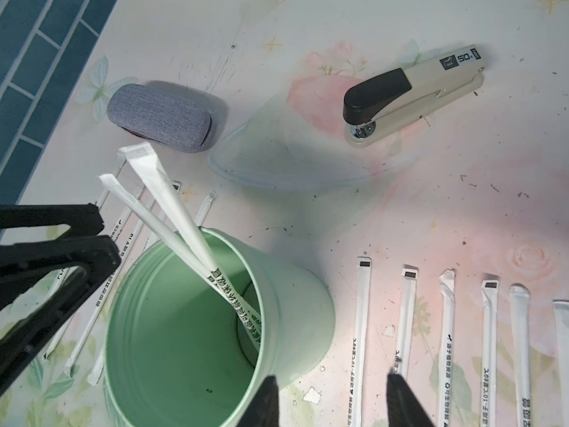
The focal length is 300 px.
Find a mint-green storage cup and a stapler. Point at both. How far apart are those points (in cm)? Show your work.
Mint-green storage cup: pixel (183, 377), depth ~ 21.2 cm
Stapler: pixel (398, 96), depth ~ 29.3 cm
Offset across the image ~ 27.6 cm
Depth offset = 29.3 - 21.2 = 8.1 cm
Distance = sqrt(offset across the image**2 + depth offset**2) = sqrt(27.6**2 + 8.1**2) = 28.8 cm
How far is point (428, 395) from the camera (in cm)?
26.6
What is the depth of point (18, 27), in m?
0.458
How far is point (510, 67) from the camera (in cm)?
32.4
